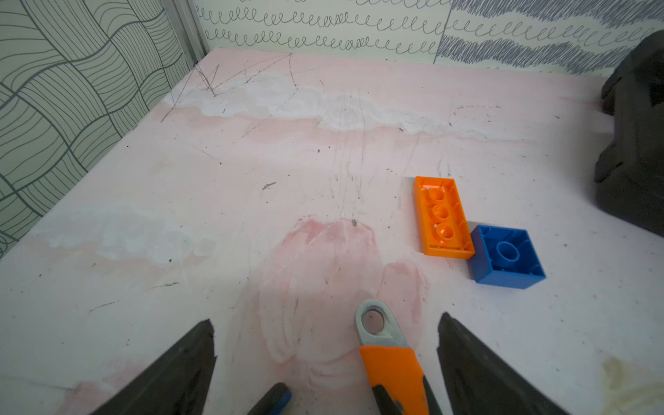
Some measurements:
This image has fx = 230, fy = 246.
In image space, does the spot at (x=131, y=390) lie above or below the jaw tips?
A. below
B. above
A. below

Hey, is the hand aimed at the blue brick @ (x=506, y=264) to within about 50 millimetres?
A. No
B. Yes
A. No

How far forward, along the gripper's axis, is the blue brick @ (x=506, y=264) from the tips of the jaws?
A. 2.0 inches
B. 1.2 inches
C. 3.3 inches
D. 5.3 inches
A. 2.0 inches

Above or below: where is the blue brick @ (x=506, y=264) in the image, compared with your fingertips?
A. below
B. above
B. above

